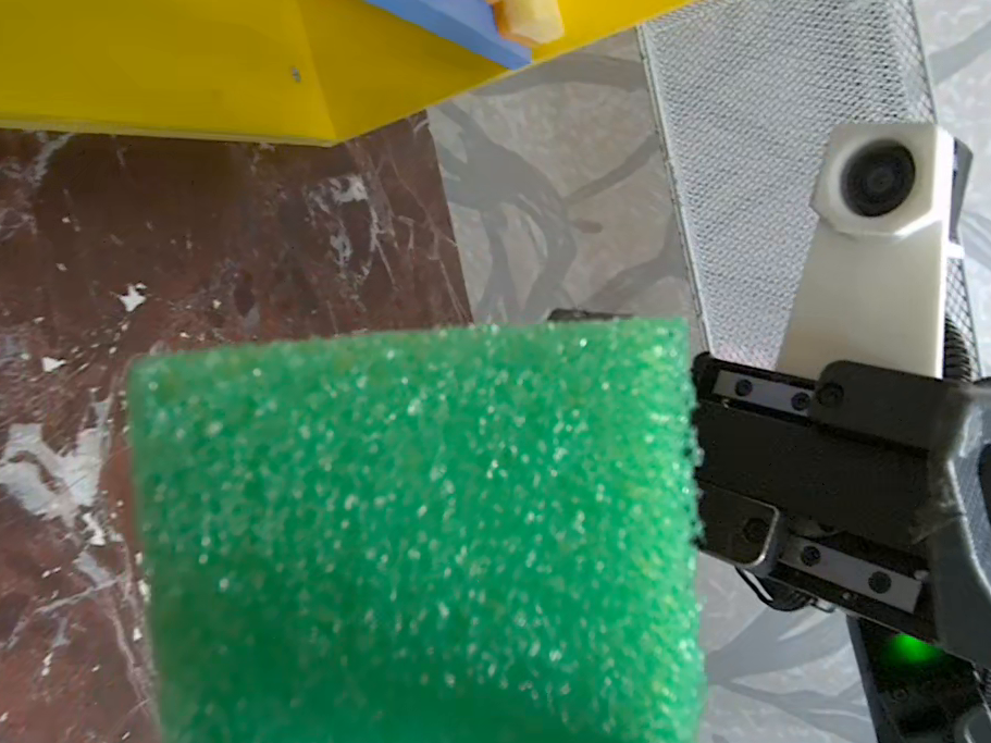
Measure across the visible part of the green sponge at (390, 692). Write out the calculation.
True size ≈ 6.1 cm
Endpoints: (159, 701), (702, 680)
Apparent size = √((702 - 159)² + (701 - 680)²) = 543 px
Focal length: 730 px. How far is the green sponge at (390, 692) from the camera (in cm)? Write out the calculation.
Distance from the camera = focal length × true size / apparent size = 730 × 6.1 / 543 = 8.2 cm
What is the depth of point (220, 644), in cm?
7.8
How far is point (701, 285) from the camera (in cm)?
60.0
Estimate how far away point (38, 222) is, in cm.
27.0
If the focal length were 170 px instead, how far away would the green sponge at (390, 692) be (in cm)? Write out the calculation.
Distance from the camera = focal length × true size / apparent size = 170 × 6.1 / 543 = 1.9 cm
